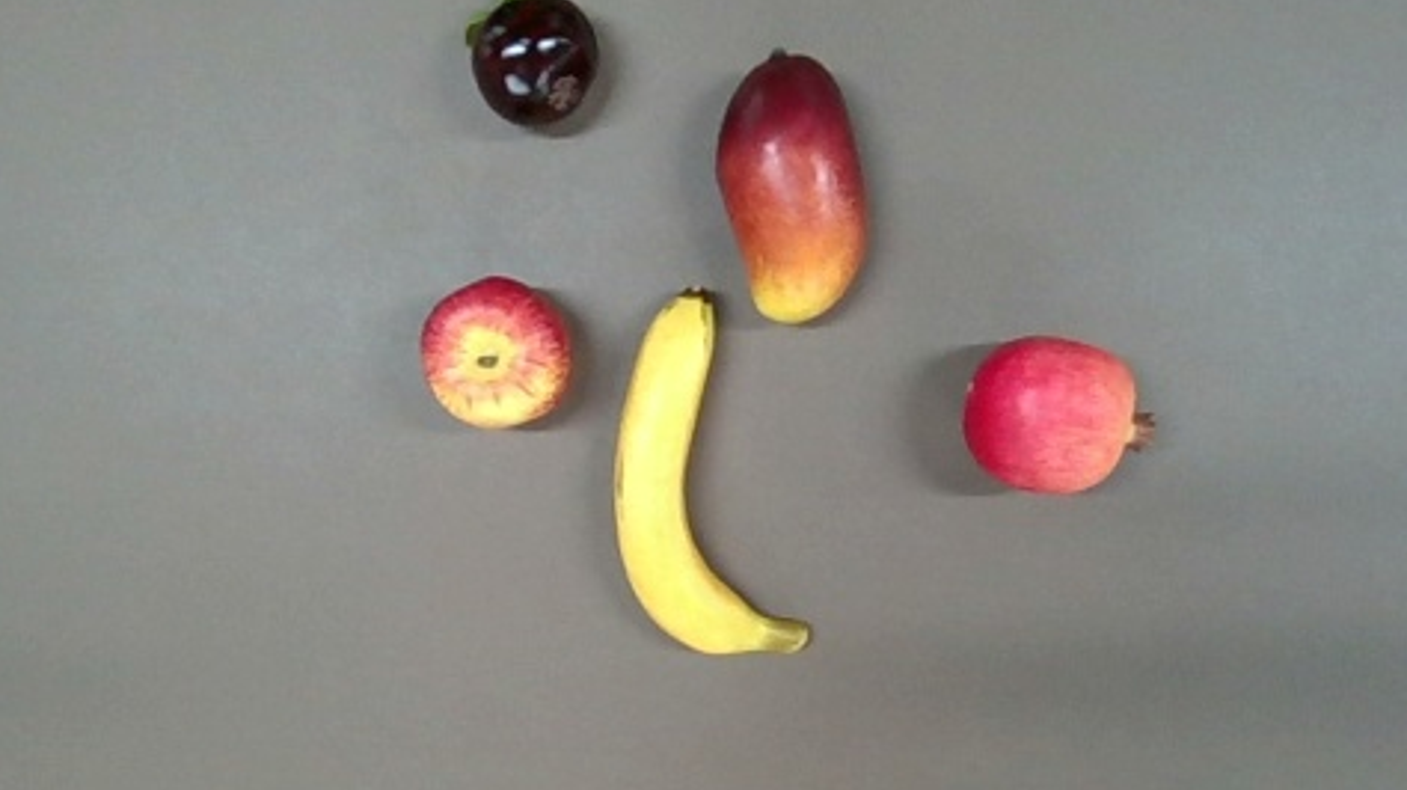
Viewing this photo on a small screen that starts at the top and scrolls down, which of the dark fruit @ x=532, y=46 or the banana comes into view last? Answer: The banana
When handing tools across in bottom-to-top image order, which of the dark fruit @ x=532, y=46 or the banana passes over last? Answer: The dark fruit
